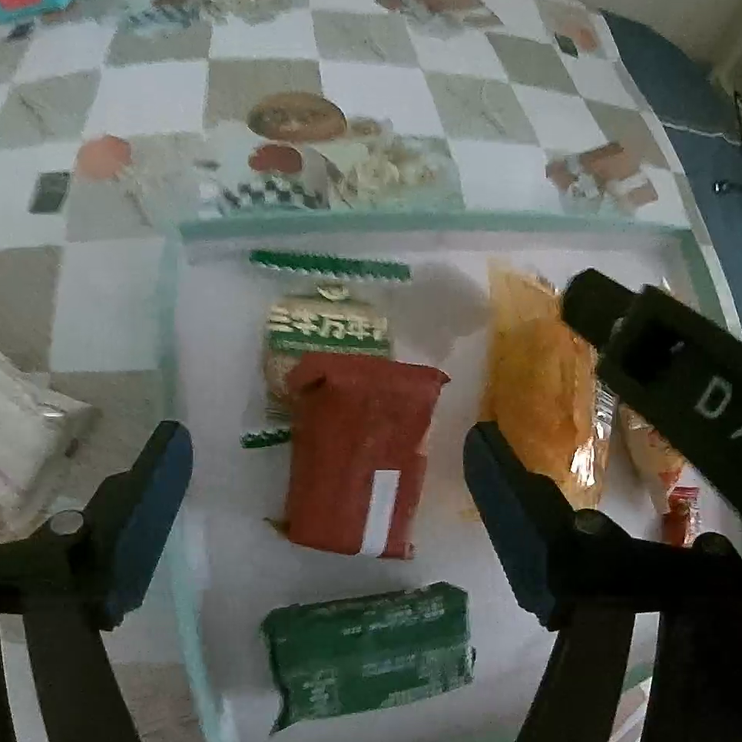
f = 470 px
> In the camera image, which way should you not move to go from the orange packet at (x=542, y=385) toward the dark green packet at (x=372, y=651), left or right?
right
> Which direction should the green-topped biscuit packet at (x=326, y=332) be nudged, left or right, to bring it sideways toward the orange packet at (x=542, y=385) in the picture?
right
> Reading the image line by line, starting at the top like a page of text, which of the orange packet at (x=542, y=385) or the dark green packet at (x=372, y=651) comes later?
the dark green packet
